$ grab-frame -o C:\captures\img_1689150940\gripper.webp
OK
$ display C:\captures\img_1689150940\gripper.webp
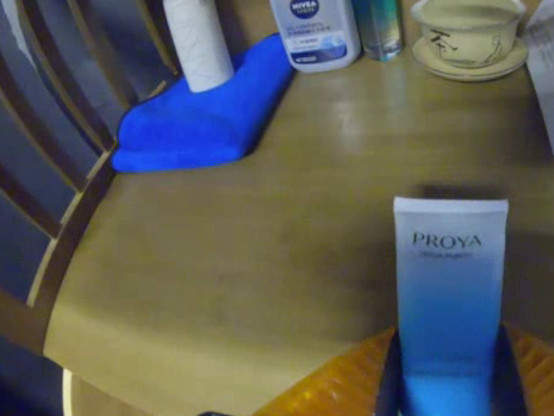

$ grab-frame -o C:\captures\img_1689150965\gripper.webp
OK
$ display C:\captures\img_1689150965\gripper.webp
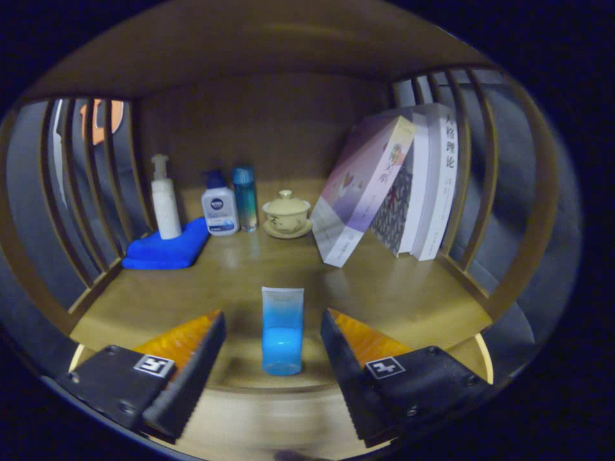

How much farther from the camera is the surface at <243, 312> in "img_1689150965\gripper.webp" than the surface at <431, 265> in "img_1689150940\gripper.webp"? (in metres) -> 0.090 m
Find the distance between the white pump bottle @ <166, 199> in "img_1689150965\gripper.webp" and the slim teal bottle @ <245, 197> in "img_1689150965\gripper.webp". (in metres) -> roughly 0.153 m
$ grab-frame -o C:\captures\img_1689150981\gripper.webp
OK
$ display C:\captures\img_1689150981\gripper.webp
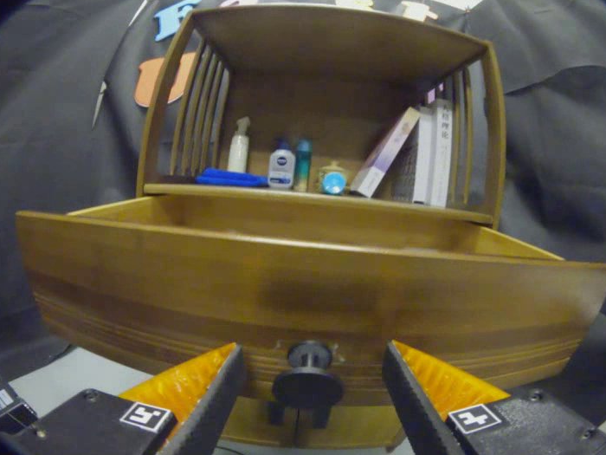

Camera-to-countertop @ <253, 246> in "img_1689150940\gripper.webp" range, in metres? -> roughly 0.222 m
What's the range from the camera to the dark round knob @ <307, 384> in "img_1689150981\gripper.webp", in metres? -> roughly 0.114 m
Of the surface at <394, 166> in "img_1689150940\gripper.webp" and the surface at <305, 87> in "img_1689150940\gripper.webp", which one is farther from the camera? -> the surface at <305, 87> in "img_1689150940\gripper.webp"
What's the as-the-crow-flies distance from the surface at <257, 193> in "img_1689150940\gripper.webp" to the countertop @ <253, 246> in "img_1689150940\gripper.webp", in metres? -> roughly 0.042 m
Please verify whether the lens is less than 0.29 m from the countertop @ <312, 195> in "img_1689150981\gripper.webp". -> no
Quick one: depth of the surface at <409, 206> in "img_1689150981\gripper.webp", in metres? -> roughly 0.376 m
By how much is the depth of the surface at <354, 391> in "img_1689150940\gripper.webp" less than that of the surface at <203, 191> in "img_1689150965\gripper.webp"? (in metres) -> 0.267 m
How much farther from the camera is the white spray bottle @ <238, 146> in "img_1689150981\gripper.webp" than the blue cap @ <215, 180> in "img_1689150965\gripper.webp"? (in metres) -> 0.323 m
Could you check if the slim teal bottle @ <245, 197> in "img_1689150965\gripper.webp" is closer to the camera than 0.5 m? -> yes
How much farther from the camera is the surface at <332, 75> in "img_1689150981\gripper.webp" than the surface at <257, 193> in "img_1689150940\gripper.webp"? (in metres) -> 0.403 m
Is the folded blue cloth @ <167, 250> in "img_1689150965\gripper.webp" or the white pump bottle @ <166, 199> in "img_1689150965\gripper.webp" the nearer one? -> the folded blue cloth
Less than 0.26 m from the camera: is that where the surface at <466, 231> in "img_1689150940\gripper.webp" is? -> yes
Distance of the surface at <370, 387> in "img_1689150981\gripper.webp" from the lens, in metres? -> roughly 0.147 m
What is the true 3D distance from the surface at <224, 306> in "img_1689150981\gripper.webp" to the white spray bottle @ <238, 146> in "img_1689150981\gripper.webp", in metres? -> roughly 0.590 m
